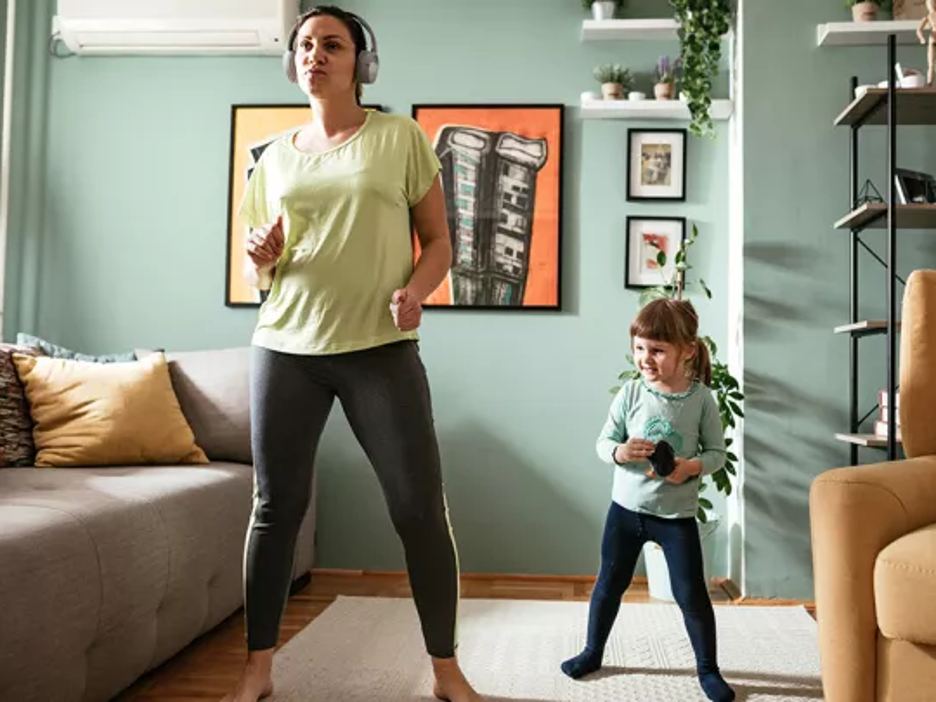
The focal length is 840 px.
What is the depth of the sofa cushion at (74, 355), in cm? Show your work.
Edges: (15, 340), (133, 360)
Real span ~ 37.2 cm
Span in the image = sqrt((133 - 15)**2 + (360 - 340)**2) = 120 px
Depth = focal length * real span / span in the image = 840 * 37.2 / 120 = 260.4 cm
